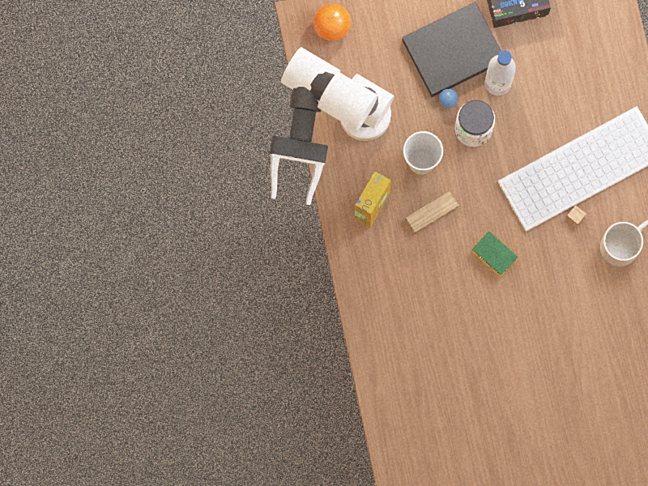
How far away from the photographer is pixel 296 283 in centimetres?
627.5

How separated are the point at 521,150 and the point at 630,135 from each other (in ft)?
0.807

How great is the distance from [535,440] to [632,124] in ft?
2.429

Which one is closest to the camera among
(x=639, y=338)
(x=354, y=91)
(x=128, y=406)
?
(x=354, y=91)

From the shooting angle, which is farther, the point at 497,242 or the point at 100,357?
the point at 100,357

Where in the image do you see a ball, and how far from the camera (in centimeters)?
[448, 98], 534.2 centimeters

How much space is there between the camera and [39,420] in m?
6.218

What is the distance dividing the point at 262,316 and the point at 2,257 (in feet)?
2.304

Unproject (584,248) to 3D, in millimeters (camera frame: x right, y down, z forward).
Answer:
(579, 12, 5323)

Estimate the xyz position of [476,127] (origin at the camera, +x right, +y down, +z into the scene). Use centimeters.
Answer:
(33.5, -25.3, 525.0)

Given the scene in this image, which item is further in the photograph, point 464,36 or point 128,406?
point 128,406

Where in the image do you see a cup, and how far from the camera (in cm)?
(423, 151), 536.0 cm

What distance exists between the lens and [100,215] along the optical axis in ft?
20.705

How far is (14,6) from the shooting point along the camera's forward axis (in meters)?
6.412

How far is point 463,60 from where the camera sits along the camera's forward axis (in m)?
5.371

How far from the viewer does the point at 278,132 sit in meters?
6.345

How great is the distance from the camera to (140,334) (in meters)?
6.255

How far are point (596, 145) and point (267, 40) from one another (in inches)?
52.32

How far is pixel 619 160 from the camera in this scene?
5340 mm
